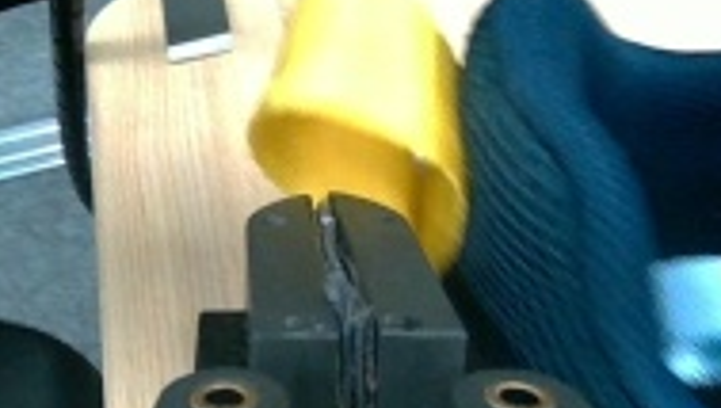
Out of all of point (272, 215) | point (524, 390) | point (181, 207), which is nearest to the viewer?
point (524, 390)

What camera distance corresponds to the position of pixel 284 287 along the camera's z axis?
0.283 feet

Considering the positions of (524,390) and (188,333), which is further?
(188,333)

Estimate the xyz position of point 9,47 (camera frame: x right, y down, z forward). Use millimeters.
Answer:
(-560, -250, 1264)

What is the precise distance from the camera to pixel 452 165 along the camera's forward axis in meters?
0.112

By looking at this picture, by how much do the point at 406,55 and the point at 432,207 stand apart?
27mm

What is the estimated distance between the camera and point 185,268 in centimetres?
20.4

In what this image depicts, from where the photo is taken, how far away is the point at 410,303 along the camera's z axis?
8.3 cm

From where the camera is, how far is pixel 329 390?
0.078 m

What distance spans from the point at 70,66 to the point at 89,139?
23 millimetres

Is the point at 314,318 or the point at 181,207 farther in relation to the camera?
the point at 181,207

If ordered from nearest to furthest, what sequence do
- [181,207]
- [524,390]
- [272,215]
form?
1. [524,390]
2. [272,215]
3. [181,207]

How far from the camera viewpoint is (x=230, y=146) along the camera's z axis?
0.228 meters

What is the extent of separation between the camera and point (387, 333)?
3.03 inches

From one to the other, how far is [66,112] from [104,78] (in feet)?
0.052

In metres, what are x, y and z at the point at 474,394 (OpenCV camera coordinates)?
(0.010, 0.017, 0.074)

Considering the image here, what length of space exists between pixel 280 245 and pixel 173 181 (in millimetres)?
135

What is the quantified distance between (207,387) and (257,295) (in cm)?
1.5

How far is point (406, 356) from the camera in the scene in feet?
0.254

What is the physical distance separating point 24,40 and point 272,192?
3.933 ft

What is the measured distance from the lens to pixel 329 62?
0.122 metres

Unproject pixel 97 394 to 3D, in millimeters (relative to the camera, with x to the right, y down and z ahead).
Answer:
(-68, 49, 206)
